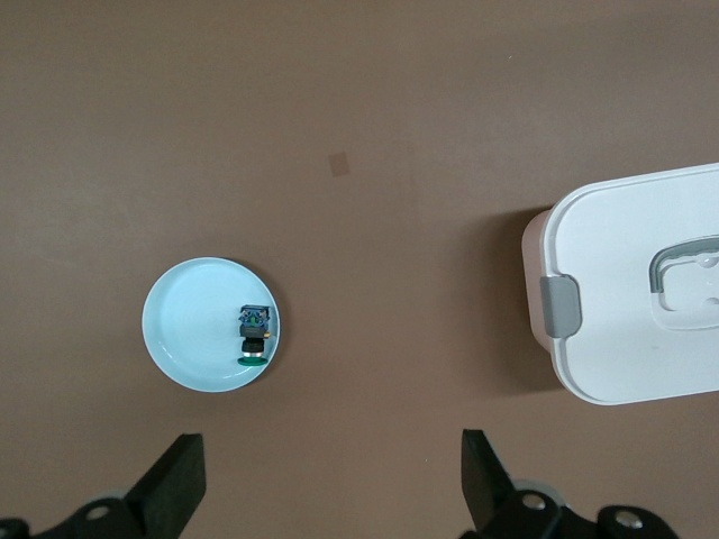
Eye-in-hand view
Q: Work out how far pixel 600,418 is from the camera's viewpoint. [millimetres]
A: 619 millimetres.
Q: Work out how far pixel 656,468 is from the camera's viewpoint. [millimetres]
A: 627 millimetres.
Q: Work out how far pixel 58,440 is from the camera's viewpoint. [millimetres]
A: 615 millimetres.
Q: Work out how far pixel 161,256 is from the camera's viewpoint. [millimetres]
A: 590 millimetres.
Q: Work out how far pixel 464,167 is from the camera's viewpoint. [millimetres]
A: 581 millimetres.
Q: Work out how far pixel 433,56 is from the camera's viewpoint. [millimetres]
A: 566 millimetres.
